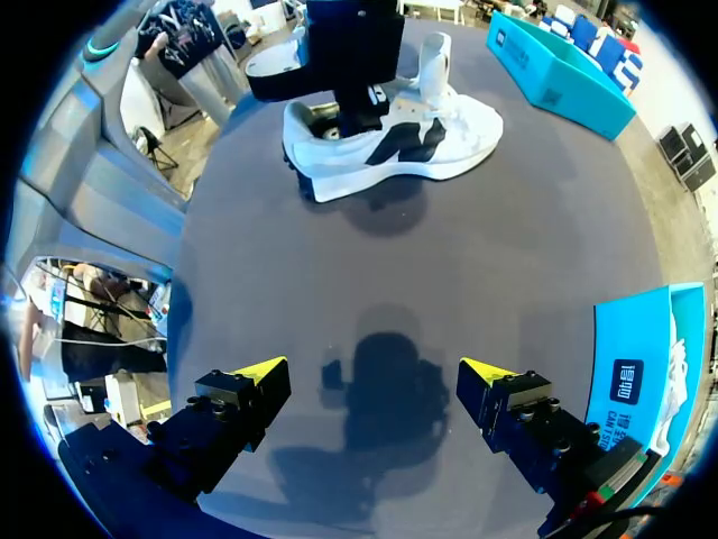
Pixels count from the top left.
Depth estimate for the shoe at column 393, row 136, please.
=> 210 millimetres
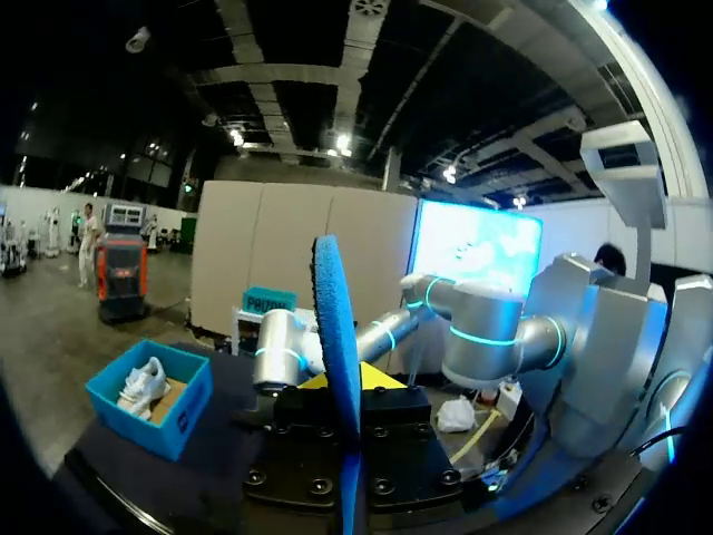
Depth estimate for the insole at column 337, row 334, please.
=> 66 millimetres
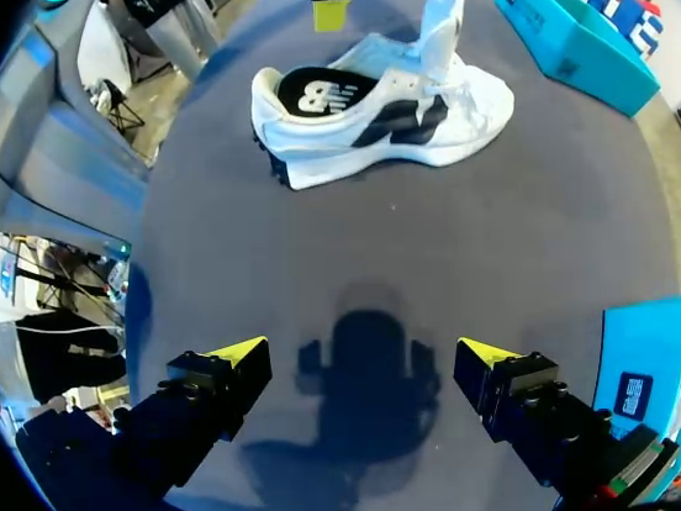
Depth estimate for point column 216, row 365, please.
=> 74 millimetres
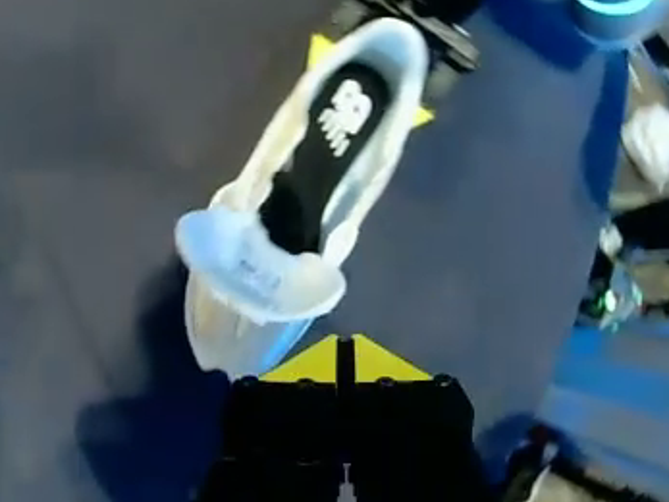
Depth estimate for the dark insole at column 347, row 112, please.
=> 310 millimetres
